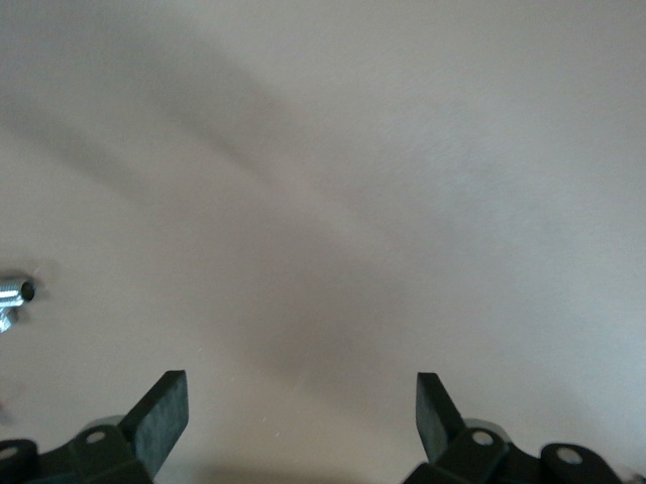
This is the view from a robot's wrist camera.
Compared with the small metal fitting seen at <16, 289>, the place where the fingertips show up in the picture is lower.
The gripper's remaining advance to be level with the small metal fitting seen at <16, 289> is 3.9 in.
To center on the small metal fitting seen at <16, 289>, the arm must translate left.
